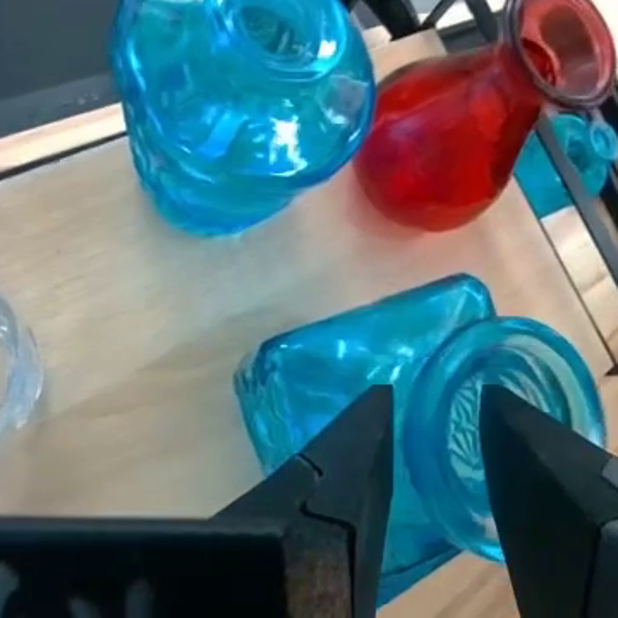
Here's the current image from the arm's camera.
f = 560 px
(1) To keep away from the round teal-blue vase at <242, 71>, should the gripper head left or head right? Format: JSON
Solution: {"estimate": "right"}
(2) If the round teal-blue vase at <242, 71> were picked up and set down at the red vase at <460, 103>, which way would it have moved across the image: left or right? Format: JSON
Solution: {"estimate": "right"}
(3) With respect to the red vase at <460, 103>, where is the round teal-blue vase at <242, 71> in depth from the camera: farther or closer? Format: JSON
Solution: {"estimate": "closer"}
